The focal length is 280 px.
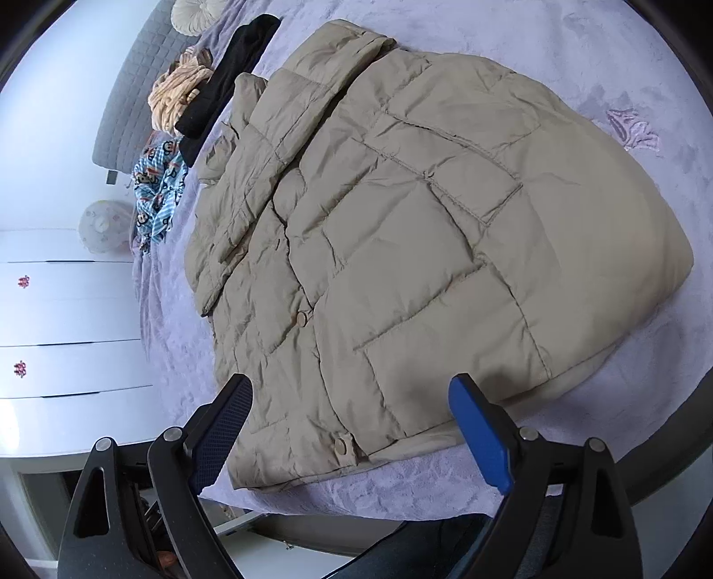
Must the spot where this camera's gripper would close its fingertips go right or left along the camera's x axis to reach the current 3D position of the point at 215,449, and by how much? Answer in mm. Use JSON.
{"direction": "left", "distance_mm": 46}

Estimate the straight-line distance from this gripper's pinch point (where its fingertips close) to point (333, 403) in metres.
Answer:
0.091

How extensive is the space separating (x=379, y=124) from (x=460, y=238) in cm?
14.3

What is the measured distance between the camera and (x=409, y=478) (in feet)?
0.650

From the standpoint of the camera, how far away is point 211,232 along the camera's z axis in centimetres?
43.1

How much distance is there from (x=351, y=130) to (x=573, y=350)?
0.255 m

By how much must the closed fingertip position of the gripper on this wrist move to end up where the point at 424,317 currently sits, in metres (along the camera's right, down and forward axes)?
(0.046, -0.030, 0.035)

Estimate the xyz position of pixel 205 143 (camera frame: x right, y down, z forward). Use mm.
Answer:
(-371, -427, 556)

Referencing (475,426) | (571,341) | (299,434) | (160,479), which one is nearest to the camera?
(160,479)

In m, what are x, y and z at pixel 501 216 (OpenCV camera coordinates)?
(0.088, -0.051, 0.133)

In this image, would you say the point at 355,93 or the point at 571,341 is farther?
the point at 355,93

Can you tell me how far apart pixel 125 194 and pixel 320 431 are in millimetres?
2592

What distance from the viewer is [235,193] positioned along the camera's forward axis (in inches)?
14.29

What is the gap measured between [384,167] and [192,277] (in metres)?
0.429

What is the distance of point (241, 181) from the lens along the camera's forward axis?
34.3 centimetres

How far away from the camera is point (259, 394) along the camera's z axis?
1.050 ft

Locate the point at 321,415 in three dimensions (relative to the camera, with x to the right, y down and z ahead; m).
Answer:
(-0.021, 0.093, 0.223)

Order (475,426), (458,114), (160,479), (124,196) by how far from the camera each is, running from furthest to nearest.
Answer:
(124,196)
(458,114)
(475,426)
(160,479)

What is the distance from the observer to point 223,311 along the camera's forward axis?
42.4cm

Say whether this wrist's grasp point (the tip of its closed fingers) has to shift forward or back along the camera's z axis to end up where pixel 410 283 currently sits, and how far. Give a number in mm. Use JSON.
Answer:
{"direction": "forward", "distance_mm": 43}

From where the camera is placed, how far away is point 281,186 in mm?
311

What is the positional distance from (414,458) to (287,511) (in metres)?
0.257

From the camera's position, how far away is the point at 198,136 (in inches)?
23.13

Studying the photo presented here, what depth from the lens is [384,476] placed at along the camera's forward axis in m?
0.214

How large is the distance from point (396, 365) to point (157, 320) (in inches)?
38.46

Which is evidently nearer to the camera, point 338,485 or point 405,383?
point 405,383

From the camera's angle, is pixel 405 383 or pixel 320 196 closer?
pixel 405 383
